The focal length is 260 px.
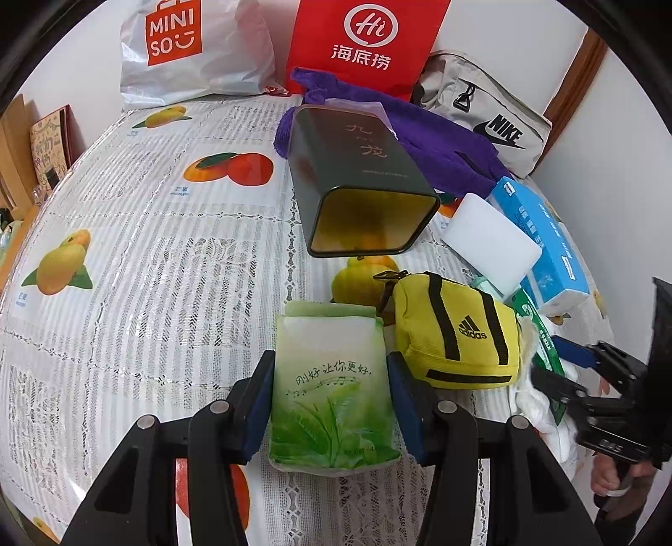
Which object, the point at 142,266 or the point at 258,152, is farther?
the point at 258,152

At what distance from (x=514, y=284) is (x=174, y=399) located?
25.4 cm

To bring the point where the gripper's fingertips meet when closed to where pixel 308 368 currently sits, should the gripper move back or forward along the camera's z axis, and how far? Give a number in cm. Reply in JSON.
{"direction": "back", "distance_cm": 2.6}

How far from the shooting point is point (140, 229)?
151 mm

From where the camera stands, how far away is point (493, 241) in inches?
7.00

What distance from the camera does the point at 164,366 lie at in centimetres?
11.4

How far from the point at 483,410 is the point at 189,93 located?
0.491 meters

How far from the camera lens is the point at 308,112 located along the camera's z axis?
6.59 inches

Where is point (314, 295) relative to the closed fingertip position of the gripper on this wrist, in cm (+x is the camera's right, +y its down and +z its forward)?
(-1.0, -3.2, 2.9)

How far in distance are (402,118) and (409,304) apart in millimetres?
377

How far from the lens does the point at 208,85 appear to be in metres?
0.243

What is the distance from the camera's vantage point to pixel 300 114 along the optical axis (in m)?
0.169

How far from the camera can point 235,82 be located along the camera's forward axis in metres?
0.257

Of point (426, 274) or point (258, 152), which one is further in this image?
point (258, 152)

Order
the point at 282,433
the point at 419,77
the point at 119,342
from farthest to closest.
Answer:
the point at 419,77 > the point at 119,342 > the point at 282,433

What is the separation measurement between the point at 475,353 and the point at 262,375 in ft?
0.386

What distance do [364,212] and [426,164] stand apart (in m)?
0.156

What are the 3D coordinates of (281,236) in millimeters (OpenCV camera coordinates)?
(-35, -39, 177)

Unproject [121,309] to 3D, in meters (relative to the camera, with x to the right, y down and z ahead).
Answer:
(-0.130, 0.011, 0.120)

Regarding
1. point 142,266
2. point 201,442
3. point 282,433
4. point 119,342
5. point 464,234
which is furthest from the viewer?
point 464,234

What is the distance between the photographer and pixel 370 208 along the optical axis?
14.4 centimetres

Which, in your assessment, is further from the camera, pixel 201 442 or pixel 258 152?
pixel 258 152

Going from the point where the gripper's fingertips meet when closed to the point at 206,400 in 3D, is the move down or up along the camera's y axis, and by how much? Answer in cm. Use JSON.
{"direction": "down", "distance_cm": 2.1}

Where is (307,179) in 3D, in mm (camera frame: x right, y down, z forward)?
(-15, -72, 154)

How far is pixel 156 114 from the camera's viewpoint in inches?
9.17

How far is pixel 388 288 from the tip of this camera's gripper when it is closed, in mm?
54

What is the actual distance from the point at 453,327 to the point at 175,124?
361 mm
